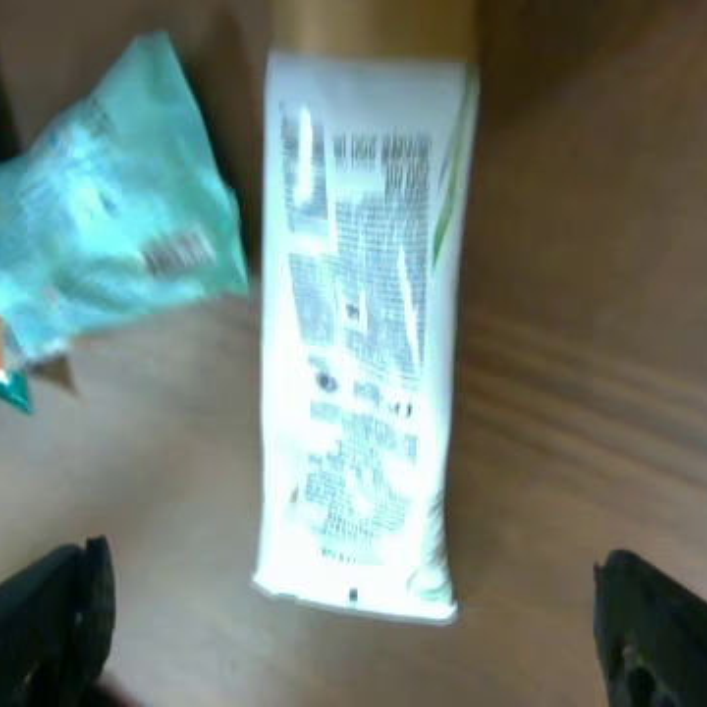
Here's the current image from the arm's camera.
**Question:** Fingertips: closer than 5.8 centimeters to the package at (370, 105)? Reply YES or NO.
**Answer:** NO

